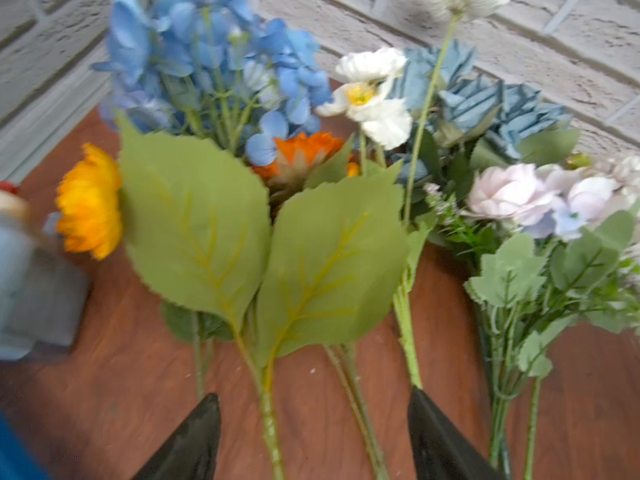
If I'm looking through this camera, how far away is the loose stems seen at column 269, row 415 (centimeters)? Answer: It's roughly 16.8 centimeters from the lens.
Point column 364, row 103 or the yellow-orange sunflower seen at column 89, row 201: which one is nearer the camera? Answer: The yellow-orange sunflower seen at column 89, row 201.
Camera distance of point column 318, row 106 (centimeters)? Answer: Its depth is about 21.1 centimeters.
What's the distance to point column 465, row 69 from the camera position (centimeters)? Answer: Maybe 23.4 centimeters.
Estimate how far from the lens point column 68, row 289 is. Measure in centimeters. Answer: The camera is 17.5 centimeters from point column 68, row 289.
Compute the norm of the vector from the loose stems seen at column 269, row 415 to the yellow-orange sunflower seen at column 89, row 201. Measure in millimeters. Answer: I'd say 157 millimeters.
